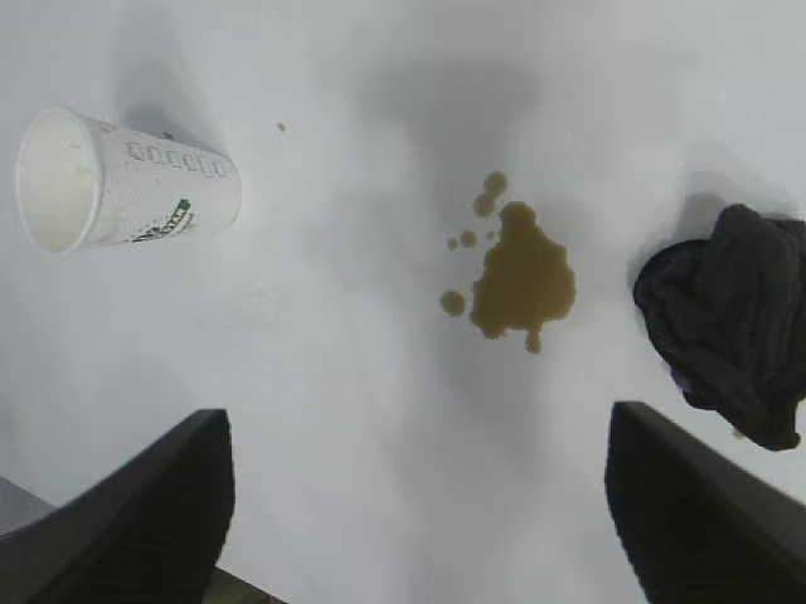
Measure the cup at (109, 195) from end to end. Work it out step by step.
Actual size ≈ 12.4 cm
Opposite edges: (16, 168), (218, 228)
Apparent size = sqrt((218 - 16)^2 + (228 - 168)^2) = 211 px
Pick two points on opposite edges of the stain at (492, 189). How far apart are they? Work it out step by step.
Actual size ≈ 2.6 cm
Opposite edges: (478, 216), (501, 172)
Apparent size = sqrt((501 - 478)^2 + (216 - 172)^2) = 50 px
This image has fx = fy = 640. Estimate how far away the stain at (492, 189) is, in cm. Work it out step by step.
Distance from the camera = focal length * actual size / apparent size = 640 * 2.6 / 50 = 33.3 cm
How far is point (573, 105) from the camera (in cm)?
32.2
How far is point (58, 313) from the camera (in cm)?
57.3
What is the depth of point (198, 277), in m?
0.48
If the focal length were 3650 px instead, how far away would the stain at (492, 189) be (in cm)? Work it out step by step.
Distance from the camera = focal length * actual size / apparent size = 3650 * 2.6 / 50 = 189.8 cm
